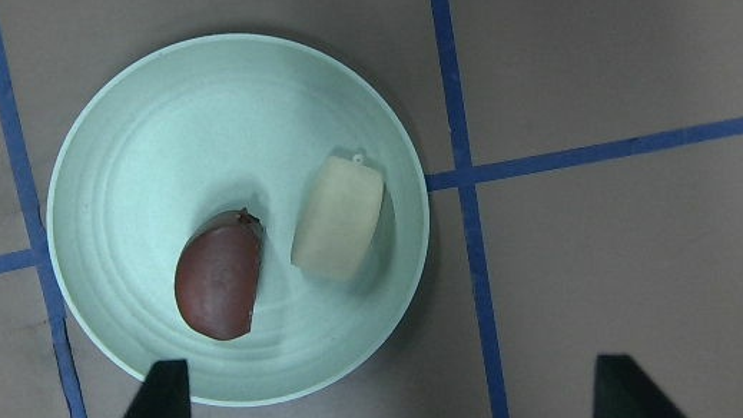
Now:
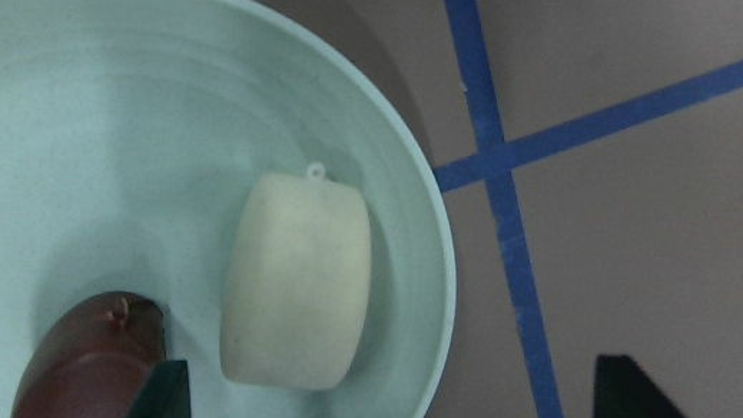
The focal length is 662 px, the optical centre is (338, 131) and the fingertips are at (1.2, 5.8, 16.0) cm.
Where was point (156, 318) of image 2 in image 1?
[259, 228]
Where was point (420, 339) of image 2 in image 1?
[405, 269]
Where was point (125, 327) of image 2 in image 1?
[245, 222]
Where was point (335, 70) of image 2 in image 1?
[376, 104]
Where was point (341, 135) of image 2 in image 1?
[375, 143]
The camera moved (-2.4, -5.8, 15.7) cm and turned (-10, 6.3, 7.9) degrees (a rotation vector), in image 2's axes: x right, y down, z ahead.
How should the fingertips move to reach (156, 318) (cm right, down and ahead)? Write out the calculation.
Match in image 1: (259, 228)
Lens distortion: small
Corrected for the turn = (259, 228) rotated by (10, -6.3, -7.9) degrees = (192, 128)
Disparity in y = 128 - 318 = -190 px
Pixels from centre = 128 - 131 = -3 px
Depth = (focal length * move down - pixels from centre * move ahead) / disparity = (662 * (-5.8) - (-3) * 15.7) / (-190) = (-3839.6 - (-47.1)) / (-190) = -3792.5 / (-190) = 20.0 cm
Right of the camera = (x - centre x) * depth / focal length = (156 - 338) * 20.0 / 662 = -5.5 cm
Down from the camera = (y - centre y) * depth / focal length = (318 - 131) * 20.0 / 662 = 5.6 cm
Offset = (right, down, depth) - fingertips = (-5.5, 5.6, 20.0) - (1.2, 5.8, 16.0) = (-6.7, -0.2, 4.0) cm
If I closed now, would that point be between the fingertips? no
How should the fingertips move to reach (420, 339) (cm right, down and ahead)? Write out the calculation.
Match in image 1: (405, 269)
Lens distortion: small
Corrected for the turn = (405, 269) rotated by (10, -6.3, -7.9) degrees = (341, 146)
Disparity in y = 146 - 339 = -193 px
Pixels from centre = 146 - 131 = 15 px
Depth = (focal length * move down - pixels from centre * move ahead) / disparity = (662 * (-5.8) - 15 * 15.7) / (-193) = (-3839.6 - 235.5) / (-193) = -4075.1 / (-193) = 21.1 cm
Right of the camera = (x - centre x) * depth / focal length = (420 - 338) * 21.1 / 662 = 2.6 cm
Down from the camera = (y - centre y) * depth / focal length = (339 - 131) * 21.1 / 662 = 6.6 cm
Offset = (right, down, depth) - fingertips = (2.6, 6.6, 21.1) - (1.2, 5.8, 16.0) = (1.4, 0.8, 5.1) cm
If I closed now, would that point be between the fingertips? no
